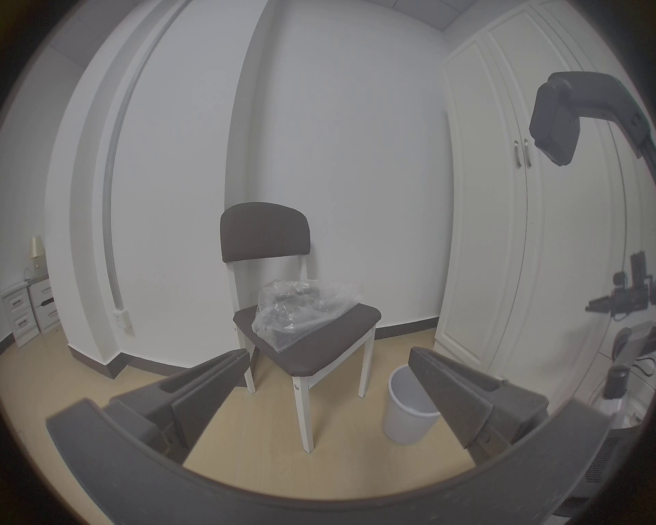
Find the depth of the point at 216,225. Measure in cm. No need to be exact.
55
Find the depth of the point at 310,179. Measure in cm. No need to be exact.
84
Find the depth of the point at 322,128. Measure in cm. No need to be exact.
79
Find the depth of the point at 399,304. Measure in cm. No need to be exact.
109
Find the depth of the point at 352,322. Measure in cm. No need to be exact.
51
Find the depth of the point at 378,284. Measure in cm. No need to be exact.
102
